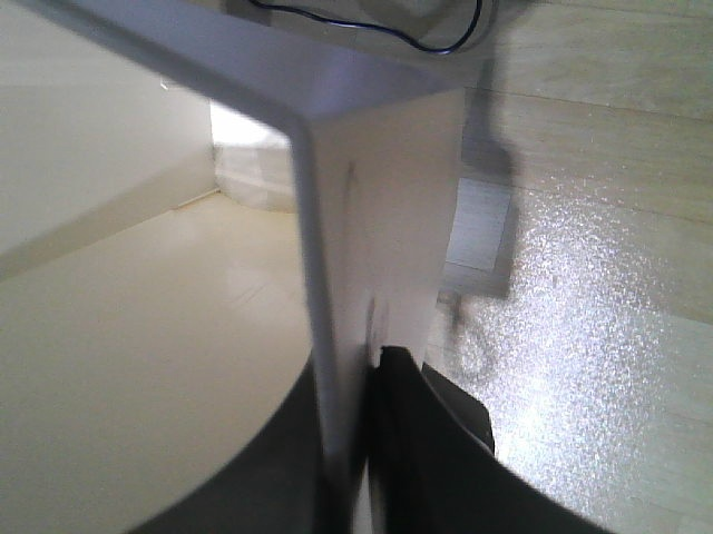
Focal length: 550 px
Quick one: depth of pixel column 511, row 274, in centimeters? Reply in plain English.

The distance from the camera to pixel column 511, row 274 is 77.7 centimeters.

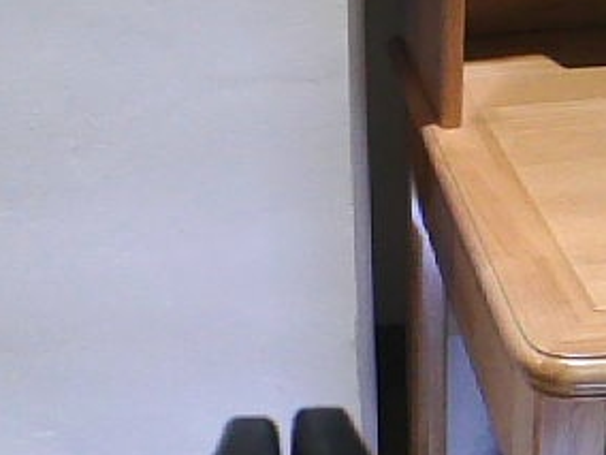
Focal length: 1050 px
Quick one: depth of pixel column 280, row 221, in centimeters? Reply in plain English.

The distance from the camera to pixel column 280, row 221 is 74.9 centimeters.

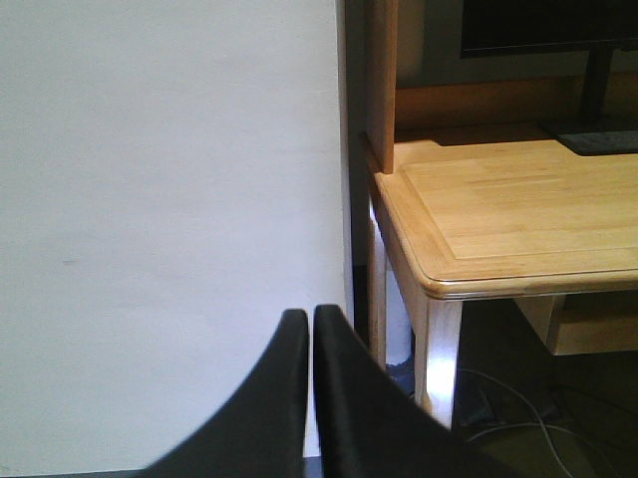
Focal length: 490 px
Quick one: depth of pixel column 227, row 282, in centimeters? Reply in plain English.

The distance from the camera to pixel column 227, row 282 is 85.4 centimeters.

